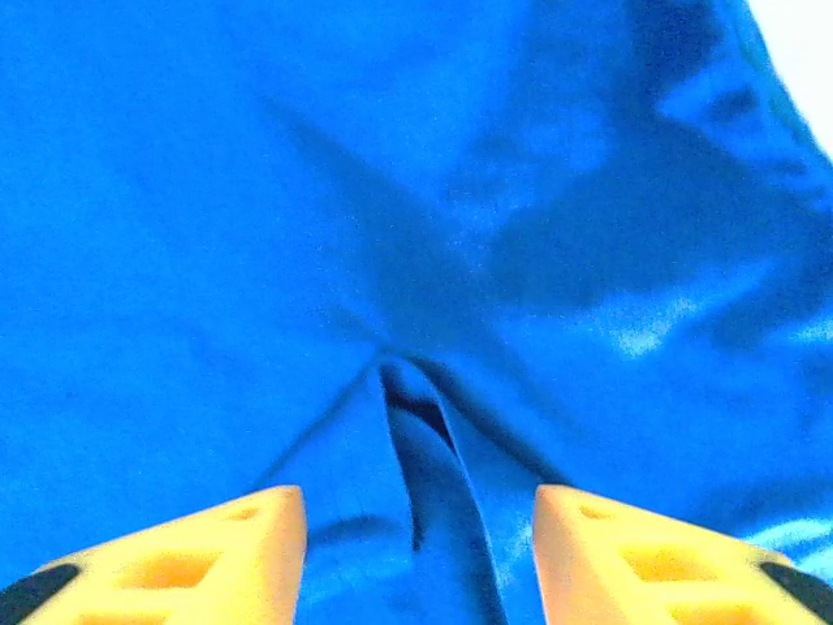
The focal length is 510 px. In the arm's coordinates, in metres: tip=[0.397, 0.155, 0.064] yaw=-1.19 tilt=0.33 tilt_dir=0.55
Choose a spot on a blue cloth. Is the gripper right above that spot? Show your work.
Blue cloth: pixel (411, 261)
Where the gripper would land: (427, 429)
Offset right in the picture ≈ -0.004 m
Offset up in the picture ≈ 0.044 m
Picture right, in the arm's axes = (cos(yaw), sin(yaw)) = (cos(-1.19), sin(-1.19)) = (0.372, -0.928)
Picture up, in the arm's axes = (-sin(yaw), cos(yaw)) = (0.928, 0.372)
Move = offset right × picture right + offset up × picture up = -0.004 × (0.372, -0.928) + 0.044 × (0.928, 0.372) = (0.039, 0.020) m
Goal = tip + move = (0.397, 0.155) + (0.039, 0.020) = (0.436, 0.175) m
Distance to move = √(0.039² + 0.020²) = 0.044 m
Lined up (within 0.02 m)? 0.044 ≥ 0.02, so no
